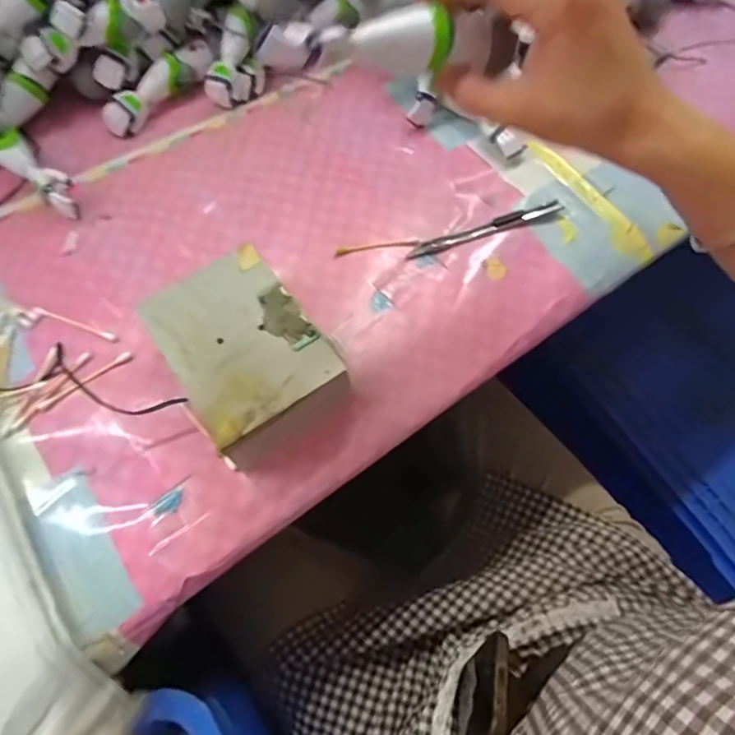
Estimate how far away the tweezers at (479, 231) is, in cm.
43.4
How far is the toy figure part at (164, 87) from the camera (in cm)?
48.7
